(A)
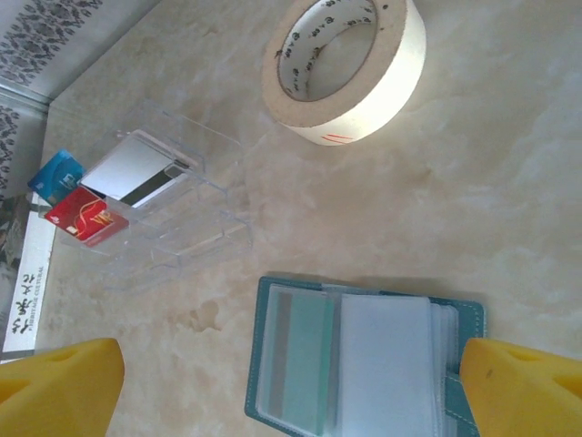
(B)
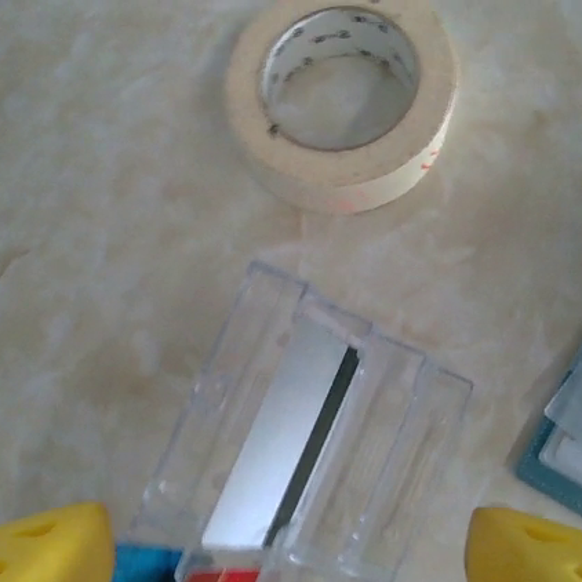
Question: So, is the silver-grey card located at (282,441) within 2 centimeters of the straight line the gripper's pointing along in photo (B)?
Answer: no

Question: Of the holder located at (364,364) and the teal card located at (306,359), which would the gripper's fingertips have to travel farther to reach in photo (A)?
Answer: teal card

